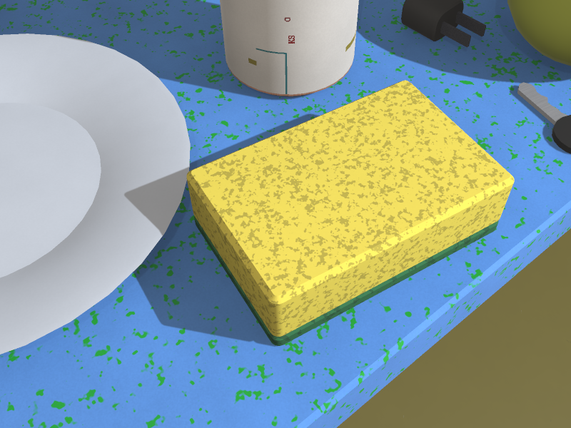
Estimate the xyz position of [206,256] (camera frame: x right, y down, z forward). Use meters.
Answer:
(-0.032, 0.017, 0.267)

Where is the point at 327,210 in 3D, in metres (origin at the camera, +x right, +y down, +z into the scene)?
(0.015, -0.001, 0.240)

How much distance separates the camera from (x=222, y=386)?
23.2cm

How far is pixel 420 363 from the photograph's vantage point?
1212 mm

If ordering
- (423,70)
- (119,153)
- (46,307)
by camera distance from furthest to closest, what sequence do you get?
(423,70) → (119,153) → (46,307)

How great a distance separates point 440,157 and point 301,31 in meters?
0.087

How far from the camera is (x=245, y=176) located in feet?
0.823

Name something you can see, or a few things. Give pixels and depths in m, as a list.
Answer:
- charger [440, 20]: 0.340 m

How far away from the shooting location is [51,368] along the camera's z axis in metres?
0.237

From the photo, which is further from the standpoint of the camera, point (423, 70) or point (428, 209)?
point (423, 70)

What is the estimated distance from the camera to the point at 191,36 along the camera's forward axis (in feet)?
1.175

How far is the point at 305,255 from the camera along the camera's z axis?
0.228 meters

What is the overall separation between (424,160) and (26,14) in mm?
248

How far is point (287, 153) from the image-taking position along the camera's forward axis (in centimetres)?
25.8

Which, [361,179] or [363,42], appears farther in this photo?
[363,42]

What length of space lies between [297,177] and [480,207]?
7.0 centimetres

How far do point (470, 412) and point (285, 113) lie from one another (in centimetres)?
97.7

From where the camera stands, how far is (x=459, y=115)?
0.317 metres
